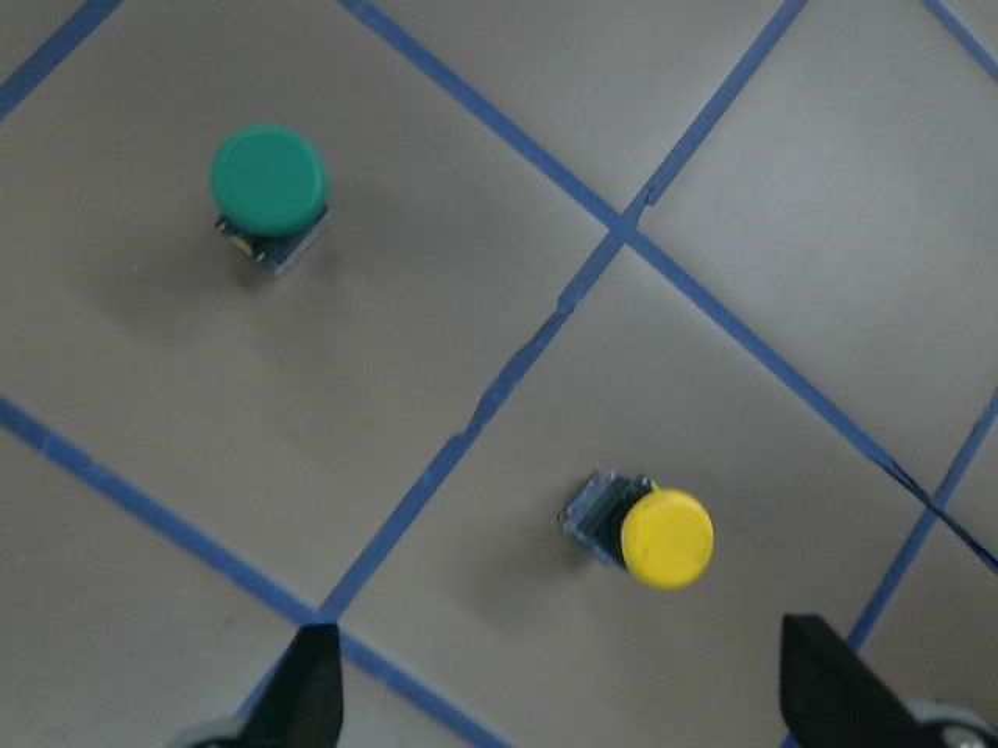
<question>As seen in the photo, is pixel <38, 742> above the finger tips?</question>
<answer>Nope</answer>
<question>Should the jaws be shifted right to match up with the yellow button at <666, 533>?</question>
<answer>Yep</answer>
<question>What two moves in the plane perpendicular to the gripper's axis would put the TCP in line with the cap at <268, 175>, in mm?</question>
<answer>Left by 91 mm, up by 115 mm</answer>
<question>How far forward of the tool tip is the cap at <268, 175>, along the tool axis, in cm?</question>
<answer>9.7 cm</answer>
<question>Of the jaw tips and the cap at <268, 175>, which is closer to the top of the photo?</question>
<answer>The cap at <268, 175></answer>
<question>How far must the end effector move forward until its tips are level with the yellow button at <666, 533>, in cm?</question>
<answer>11.5 cm</answer>
